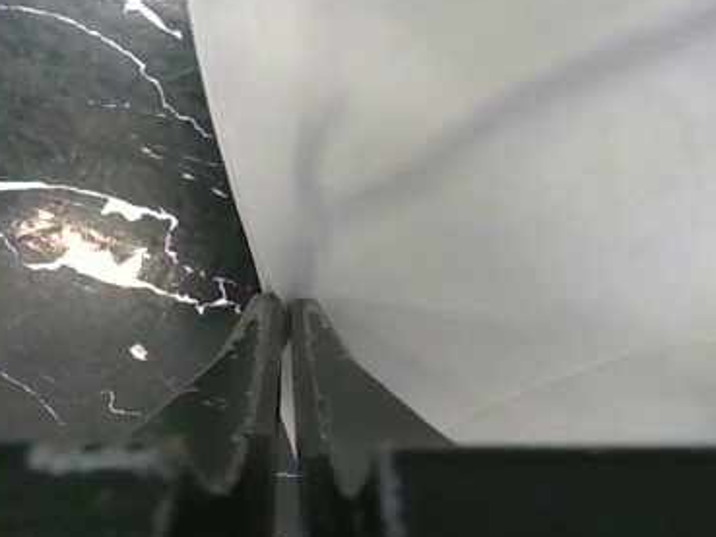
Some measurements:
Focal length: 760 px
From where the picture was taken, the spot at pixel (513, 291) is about 6 inches away.
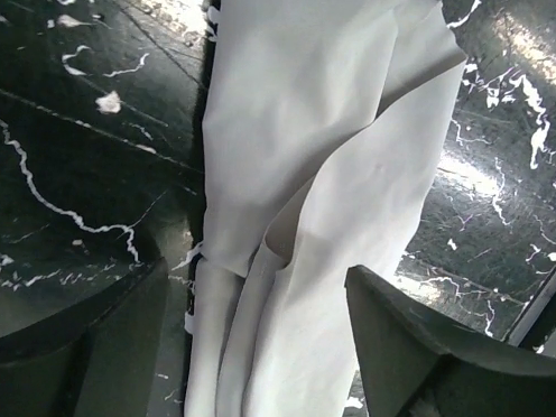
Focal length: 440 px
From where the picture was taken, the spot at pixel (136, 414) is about 4 inches away.
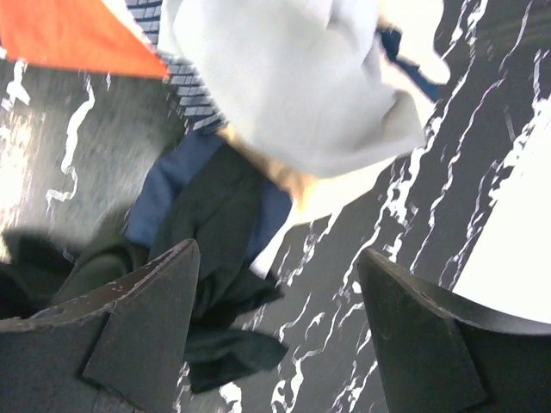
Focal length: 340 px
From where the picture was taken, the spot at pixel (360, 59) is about 6 inches away.
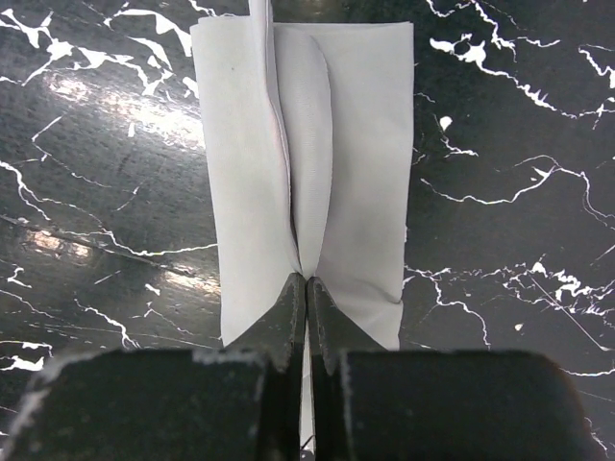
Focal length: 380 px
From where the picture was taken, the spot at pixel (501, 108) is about 7 inches away.
